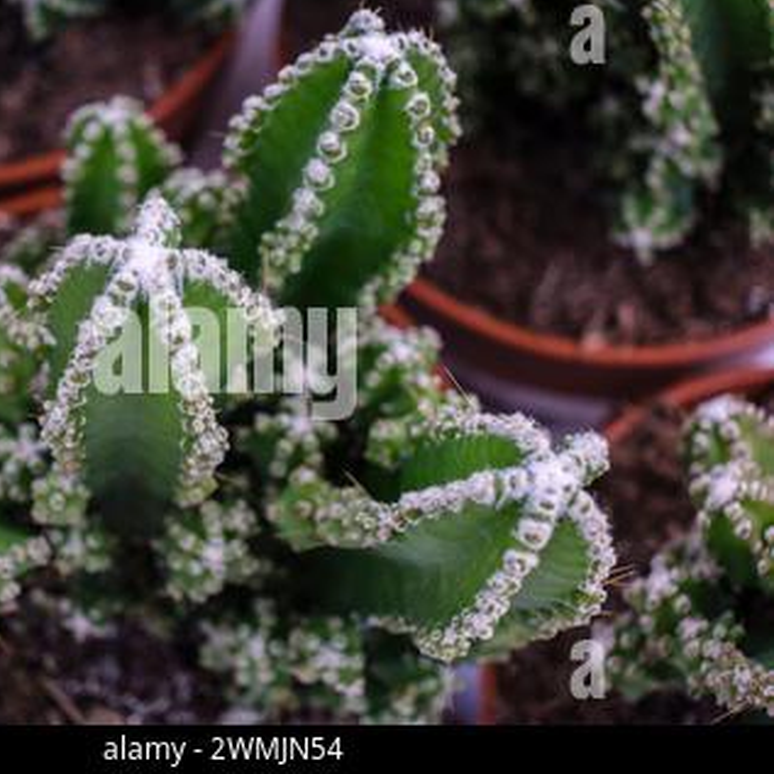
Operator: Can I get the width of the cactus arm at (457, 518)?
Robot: 2.8 centimetres
